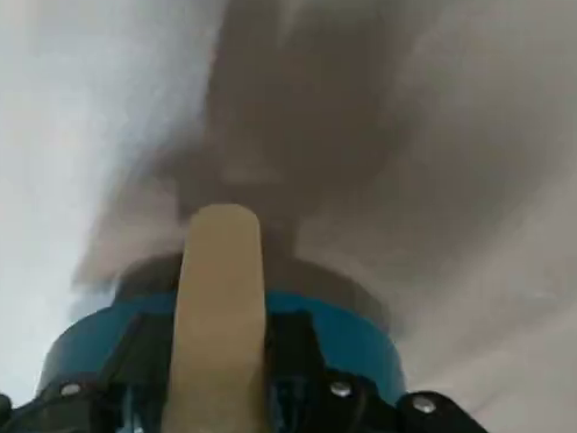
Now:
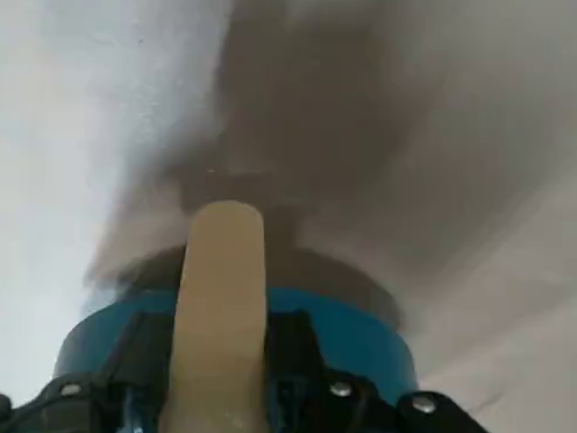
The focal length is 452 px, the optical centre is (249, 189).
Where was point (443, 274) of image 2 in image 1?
[439, 280]
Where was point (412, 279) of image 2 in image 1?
[407, 286]
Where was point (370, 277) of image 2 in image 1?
[365, 283]
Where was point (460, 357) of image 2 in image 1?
[454, 363]
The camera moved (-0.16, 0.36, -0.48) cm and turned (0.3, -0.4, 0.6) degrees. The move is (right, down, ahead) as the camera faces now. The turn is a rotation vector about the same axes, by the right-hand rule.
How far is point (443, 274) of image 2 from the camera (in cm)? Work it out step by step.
Match in image 1: (439, 280)
Lens distortion: small
Corrected for the turn = (439, 280) rotated by (-0.3, 0.4, -0.6) degrees = (444, 281)
Shift in y = 281 - 274 = 7 px, too small to triangulate
Estimated depth: about 25.8 cm
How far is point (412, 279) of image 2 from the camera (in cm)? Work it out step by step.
Match in image 1: (407, 286)
Lens distortion: small
Corrected for the turn = (407, 286) rotated by (-0.3, 0.4, -0.6) degrees = (412, 287)
Shift in y = 287 - 279 = 8 px, too small to triangulate
Estimated depth: about 26.3 cm
